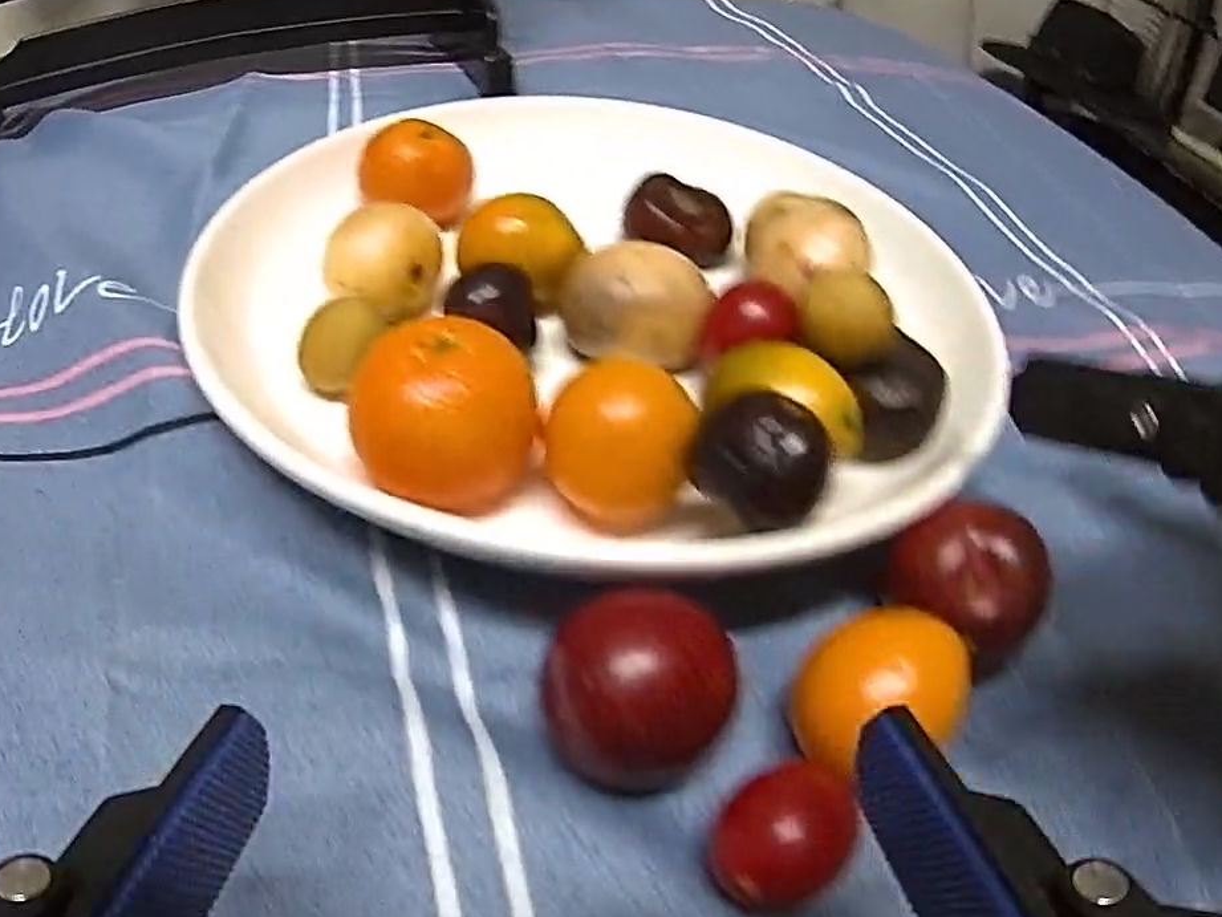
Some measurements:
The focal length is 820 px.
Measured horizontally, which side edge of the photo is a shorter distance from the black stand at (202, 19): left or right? Left
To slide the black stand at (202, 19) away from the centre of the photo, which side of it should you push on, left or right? Right
